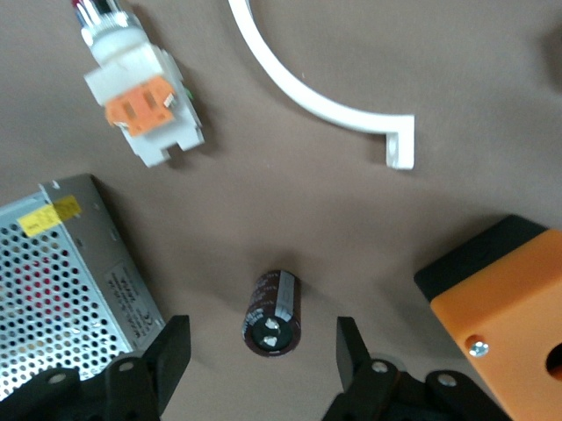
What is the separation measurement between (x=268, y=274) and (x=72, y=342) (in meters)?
0.113

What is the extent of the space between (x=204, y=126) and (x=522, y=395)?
0.205m

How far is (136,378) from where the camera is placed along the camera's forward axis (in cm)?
10.5

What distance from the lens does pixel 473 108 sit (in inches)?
7.03

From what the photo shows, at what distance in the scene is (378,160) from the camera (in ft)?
0.616

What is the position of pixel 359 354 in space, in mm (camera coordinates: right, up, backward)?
(27, -51, -122)

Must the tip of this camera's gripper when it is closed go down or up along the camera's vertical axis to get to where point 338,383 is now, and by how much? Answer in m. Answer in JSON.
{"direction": "down", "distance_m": 0.052}

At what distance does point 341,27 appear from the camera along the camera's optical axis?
0.171 meters

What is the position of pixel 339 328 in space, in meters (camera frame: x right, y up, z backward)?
(0.024, -0.050, -0.149)

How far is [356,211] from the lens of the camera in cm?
19.6

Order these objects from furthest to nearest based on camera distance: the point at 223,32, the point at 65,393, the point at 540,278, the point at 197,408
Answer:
the point at 197,408, the point at 223,32, the point at 540,278, the point at 65,393

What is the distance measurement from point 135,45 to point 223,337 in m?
0.174

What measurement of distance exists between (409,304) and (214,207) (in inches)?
5.24

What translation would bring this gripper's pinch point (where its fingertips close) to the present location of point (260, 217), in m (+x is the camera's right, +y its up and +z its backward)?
(-0.003, 0.060, -0.035)

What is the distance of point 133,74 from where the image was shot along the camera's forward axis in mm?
154

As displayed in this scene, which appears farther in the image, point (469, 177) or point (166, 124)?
point (469, 177)

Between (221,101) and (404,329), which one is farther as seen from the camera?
(404,329)

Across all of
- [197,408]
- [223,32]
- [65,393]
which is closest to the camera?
[65,393]

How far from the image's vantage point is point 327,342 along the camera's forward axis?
21.9cm

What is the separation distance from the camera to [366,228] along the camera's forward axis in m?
0.198

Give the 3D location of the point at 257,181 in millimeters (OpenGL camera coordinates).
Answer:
(-15, 18, -194)

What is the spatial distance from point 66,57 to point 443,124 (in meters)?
0.206

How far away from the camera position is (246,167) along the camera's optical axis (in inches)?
7.56

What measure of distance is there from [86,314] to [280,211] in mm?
117

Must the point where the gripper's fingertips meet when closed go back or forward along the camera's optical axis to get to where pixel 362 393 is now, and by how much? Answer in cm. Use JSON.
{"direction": "back", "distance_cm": 7.0}

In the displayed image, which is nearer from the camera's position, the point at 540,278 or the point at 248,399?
the point at 540,278

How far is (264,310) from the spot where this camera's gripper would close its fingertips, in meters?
0.016
